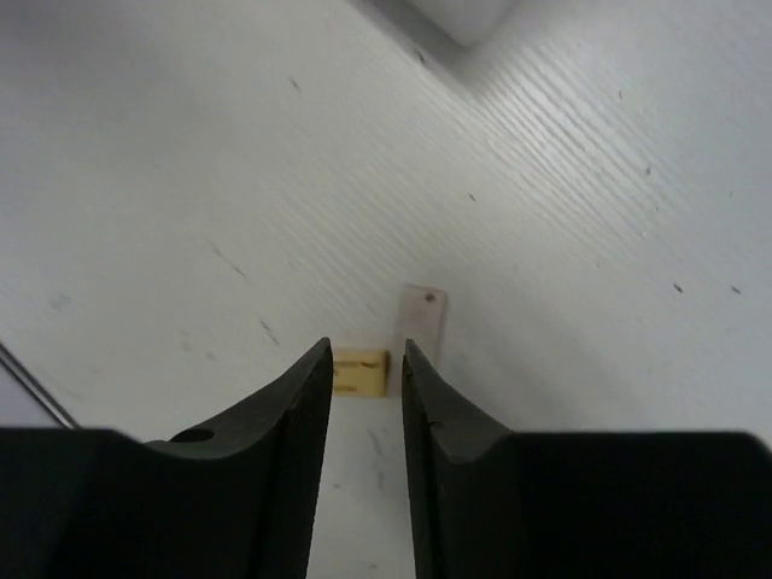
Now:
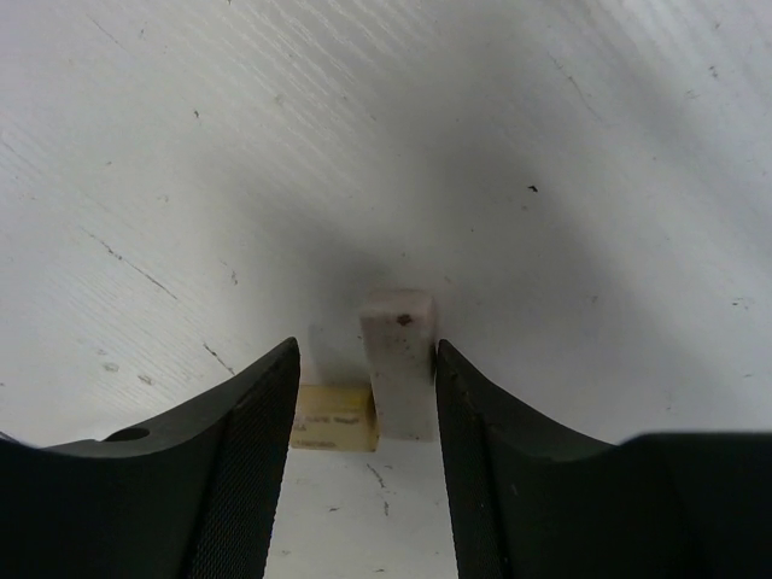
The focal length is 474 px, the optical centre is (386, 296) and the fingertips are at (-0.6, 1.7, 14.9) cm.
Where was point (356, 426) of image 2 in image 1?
[375, 370]
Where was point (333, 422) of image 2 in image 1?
[359, 366]
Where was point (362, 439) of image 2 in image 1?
[378, 384]
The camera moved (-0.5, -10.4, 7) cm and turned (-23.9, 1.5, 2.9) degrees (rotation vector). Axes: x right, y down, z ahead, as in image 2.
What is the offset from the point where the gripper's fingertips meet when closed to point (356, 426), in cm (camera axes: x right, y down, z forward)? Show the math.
In image 1: (375, 370)
Lens distortion: small
With the camera's turn undone = (375, 370) rotated by (23.9, -1.5, -2.9) degrees = (361, 170)
Shift in y = 170 − 426 = -256 px
Pixels from centre = 170 − 296 = -126 px
Depth = (focal length × move down − pixels from centre × move ahead) / shift = (474 × (-10.4) − (-126) × 7) / (-256) = (-4929.6 − (-882)) / (-256) = -4047.6 / (-256) = 15.8 cm
Right of the camera = (x − centre x) × depth / focal length = (356 − 386) × 15.8 / 474 = -1.0 cm
Down from the camera = (y − centre y) × depth / focal length = (426 − 296) × 15.8 / 474 = 4.3 cm
Offset = (right, down, depth) − fingertips = (-1.0, 4.3, 15.8) − (-0.6, 1.7, 14.9) = (-0.4, 2.6, 0.9) cm
Between the fingers? no
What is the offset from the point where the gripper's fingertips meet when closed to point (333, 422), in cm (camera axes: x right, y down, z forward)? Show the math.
In image 1: (359, 366)
Lens distortion: small
With the camera's turn undone = (359, 366) rotated by (23.9, -1.5, -2.9) degrees = (344, 166)
Shift in y = 166 − 422 = -256 px
Pixels from centre = 166 − 296 = -130 px
Depth = (focal length × move down − pixels from centre × move ahead) / shift = (474 × (-10.4) − (-130) × 7) / (-256) = (-4929.6 − (-910)) / (-256) = -4019.6 / (-256) = 15.7 cm
Right of the camera = (x − centre x) × depth / focal length = (333 − 386) × 15.7 / 474 = -1.8 cm
Down from the camera = (y − centre y) × depth / focal length = (422 − 296) × 15.7 / 474 = 4.2 cm
Offset = (right, down, depth) − fingertips = (-1.8, 4.2, 15.7) − (-0.6, 1.7, 14.9) = (-1.2, 2.5, 0.8) cm
Between the fingers? no
